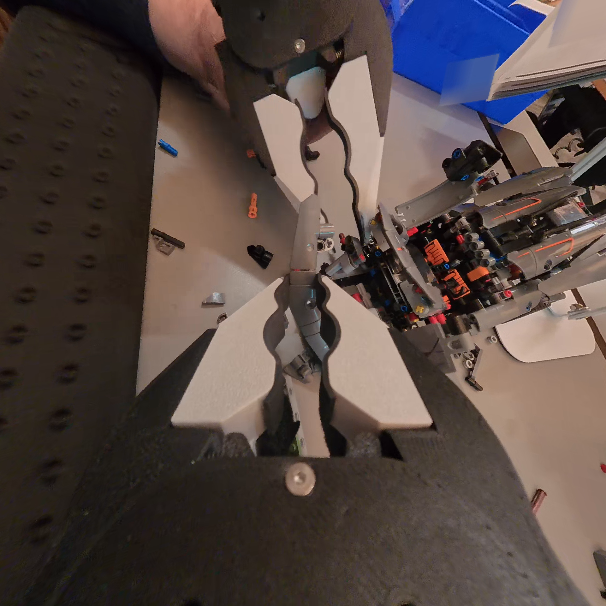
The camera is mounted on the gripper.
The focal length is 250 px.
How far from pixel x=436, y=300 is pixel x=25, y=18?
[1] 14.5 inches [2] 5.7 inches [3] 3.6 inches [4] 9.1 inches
1
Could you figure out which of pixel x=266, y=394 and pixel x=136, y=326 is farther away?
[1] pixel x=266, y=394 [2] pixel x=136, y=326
2
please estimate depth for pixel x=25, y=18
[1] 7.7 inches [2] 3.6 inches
1
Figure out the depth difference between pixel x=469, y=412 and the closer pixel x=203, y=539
1.0 inches
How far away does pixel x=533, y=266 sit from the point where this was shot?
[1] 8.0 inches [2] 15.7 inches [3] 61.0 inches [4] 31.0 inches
1
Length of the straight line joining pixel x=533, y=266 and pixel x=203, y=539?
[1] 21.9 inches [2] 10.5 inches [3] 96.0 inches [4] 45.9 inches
2
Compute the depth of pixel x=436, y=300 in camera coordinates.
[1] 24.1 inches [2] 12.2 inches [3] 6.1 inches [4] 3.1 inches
3
